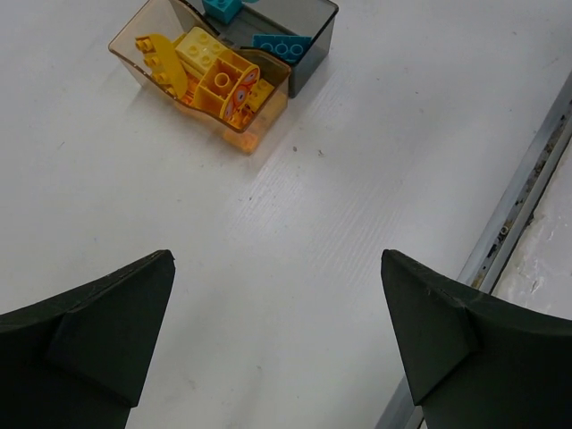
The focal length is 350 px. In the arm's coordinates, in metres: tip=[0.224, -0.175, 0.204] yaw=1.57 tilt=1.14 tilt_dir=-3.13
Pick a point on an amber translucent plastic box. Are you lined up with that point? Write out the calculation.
Amber translucent plastic box: at (170, 18)
Going straight down, the gripper lands at: (290, 286)
Offset right in the image ≈ -0.121 m
Offset up in the image ≈ 0.272 m
Image right, in the arm's axes = (cos(yaw), sin(yaw)) = (cos(1.57), sin(1.57)) = (0.001, 1.000)
Image up, in the arm's axes = (-sin(yaw), cos(yaw)) = (-1.000, 0.001)
Move = offset right · image right + offset up · image up = -0.121 · (0.001, 1.000) + 0.272 · (-1.000, 0.001) = (-0.272, -0.121) m
New position = tip + move = (0.224, -0.175) + (-0.272, -0.121) = (-0.048, -0.296) m
Distance to move = √((-0.272)² + (-0.121)²) = 0.298 m
Lined up (within 0.02 m)? 0.298 ≥ 0.02, so no
